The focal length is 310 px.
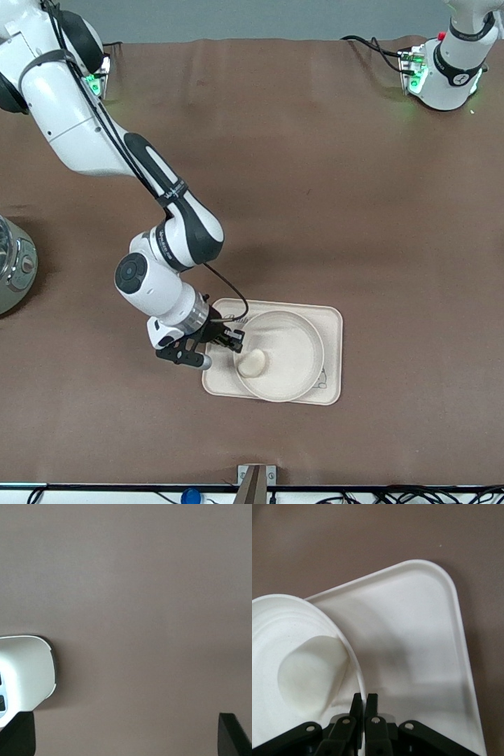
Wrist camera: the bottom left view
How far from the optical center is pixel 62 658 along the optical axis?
2.126 ft

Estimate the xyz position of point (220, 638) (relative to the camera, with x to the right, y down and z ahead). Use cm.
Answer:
(18.7, 1.6, 61.0)

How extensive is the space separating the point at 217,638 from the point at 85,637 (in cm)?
26.4

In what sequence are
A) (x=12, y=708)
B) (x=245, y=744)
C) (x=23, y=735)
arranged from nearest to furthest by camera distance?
(x=245, y=744) → (x=23, y=735) → (x=12, y=708)

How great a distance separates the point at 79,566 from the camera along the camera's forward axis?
0.622 m

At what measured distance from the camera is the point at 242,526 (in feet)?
1.904

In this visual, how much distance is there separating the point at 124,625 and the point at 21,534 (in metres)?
0.276

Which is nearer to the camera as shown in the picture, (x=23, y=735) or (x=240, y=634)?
(x=23, y=735)

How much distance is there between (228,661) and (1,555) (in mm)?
503

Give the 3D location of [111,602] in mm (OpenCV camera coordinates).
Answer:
(-28, -55, 624)

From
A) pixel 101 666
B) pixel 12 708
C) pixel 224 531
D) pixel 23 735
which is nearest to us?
pixel 23 735

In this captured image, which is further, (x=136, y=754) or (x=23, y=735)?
(x=136, y=754)

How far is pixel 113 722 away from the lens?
0.653 meters

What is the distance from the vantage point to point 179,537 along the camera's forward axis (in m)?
0.595

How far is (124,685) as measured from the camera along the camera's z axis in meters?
0.641

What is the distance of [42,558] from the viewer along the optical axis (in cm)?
62.7

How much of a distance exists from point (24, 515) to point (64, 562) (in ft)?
0.402

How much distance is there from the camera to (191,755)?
64.4 centimetres

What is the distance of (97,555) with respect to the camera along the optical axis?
615mm

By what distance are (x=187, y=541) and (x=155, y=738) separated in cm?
40.1

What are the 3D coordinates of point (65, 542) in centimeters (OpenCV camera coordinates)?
(-11.9, -17.4, 61.9)

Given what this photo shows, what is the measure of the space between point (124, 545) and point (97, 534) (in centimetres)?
5.6
